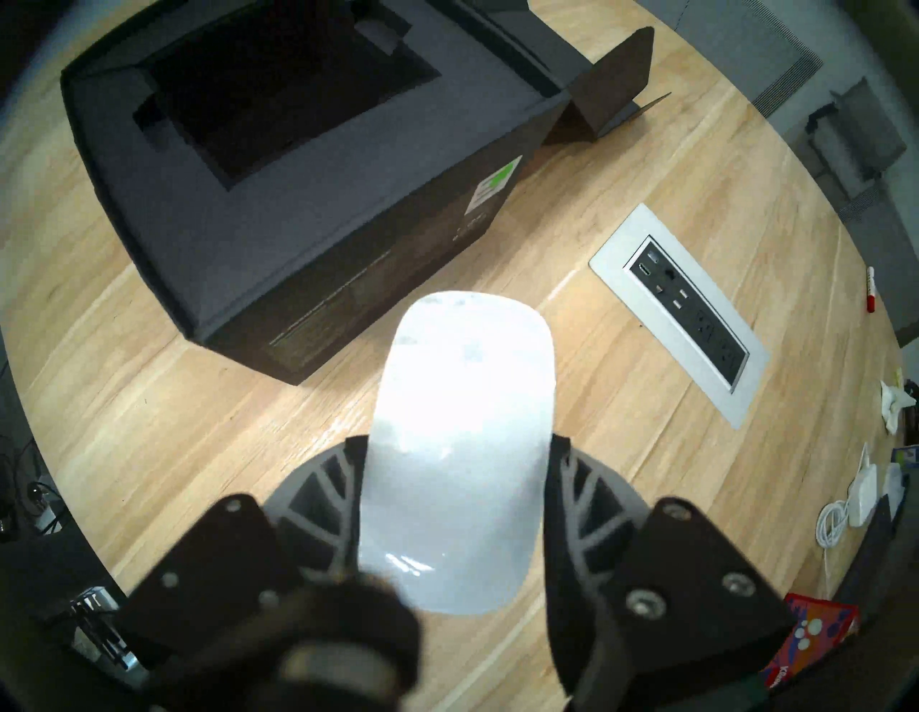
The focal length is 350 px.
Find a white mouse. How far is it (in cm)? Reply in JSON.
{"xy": [462, 427], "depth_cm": 10.6}
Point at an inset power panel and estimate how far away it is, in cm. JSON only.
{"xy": [680, 317], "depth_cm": 34.9}
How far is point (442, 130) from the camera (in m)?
0.154
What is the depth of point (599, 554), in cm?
7.1
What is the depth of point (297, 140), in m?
0.221
